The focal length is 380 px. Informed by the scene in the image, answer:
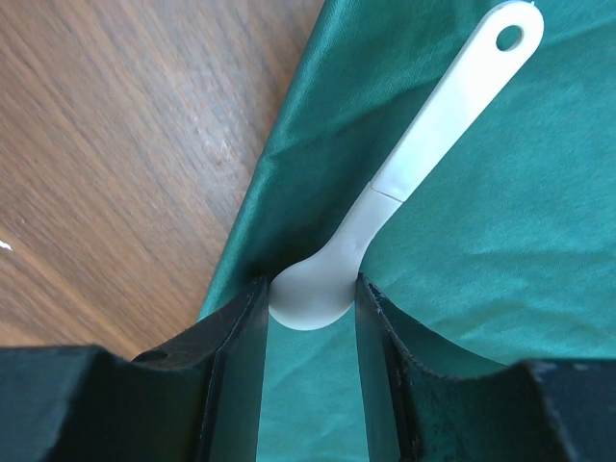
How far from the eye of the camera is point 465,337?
0.172 metres

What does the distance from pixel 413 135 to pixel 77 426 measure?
0.097 metres

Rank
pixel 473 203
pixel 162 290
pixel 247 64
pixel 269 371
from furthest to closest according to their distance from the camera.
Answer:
pixel 269 371 > pixel 162 290 > pixel 473 203 > pixel 247 64

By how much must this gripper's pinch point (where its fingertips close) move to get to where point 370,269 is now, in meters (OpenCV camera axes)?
(0.023, -0.005, 0.003)

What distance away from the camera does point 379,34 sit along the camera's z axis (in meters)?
0.107

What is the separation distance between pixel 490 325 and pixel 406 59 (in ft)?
0.394

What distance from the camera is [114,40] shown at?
0.361ft

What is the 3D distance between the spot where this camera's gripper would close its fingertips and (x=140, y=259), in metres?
0.070

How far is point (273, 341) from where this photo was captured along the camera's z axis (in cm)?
17.3

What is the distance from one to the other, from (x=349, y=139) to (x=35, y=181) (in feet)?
0.370

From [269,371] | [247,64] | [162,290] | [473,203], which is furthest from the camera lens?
[269,371]

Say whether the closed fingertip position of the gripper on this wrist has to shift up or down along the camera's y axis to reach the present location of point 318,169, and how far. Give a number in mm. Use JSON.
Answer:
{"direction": "up", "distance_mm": 40}

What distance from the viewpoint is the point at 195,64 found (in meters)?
0.114

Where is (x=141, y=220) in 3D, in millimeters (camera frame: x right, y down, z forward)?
(-66, -6, 142)

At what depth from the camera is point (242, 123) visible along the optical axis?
123mm

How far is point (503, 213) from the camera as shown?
0.455ft

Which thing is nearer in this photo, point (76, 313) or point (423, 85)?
point (423, 85)

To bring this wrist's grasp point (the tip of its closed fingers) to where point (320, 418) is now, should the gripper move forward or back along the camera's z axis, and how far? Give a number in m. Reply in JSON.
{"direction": "forward", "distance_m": 0.055}

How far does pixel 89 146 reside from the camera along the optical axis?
5.01 inches

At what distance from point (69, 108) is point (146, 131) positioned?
2.5 centimetres

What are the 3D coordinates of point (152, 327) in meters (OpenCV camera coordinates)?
(-0.075, 0.041, 0.172)

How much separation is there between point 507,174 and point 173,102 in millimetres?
114

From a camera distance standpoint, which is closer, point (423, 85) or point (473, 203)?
point (423, 85)

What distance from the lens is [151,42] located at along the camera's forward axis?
110 mm

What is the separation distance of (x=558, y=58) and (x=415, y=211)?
0.207 ft

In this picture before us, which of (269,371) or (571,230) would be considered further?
(269,371)

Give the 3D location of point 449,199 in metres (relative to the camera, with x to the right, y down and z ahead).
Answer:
(0.048, -0.013, 0.136)
